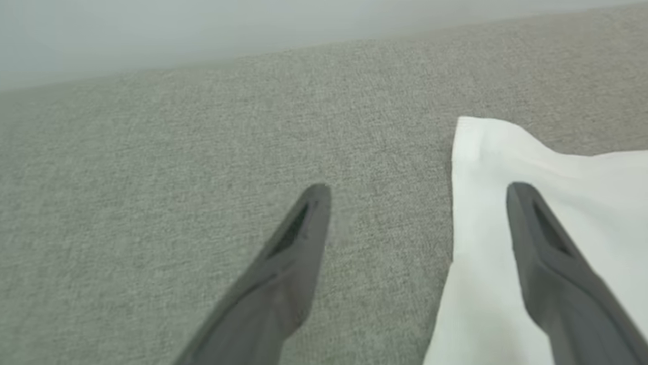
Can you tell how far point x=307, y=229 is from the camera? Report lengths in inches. 3.6
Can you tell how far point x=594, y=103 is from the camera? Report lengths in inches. 7.6
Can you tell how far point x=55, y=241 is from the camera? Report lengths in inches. 6.2
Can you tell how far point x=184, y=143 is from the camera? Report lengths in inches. 7.7
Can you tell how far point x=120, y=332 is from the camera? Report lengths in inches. 5.1
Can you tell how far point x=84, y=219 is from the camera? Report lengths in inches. 6.5
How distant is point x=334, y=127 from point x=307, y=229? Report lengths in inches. 4.3
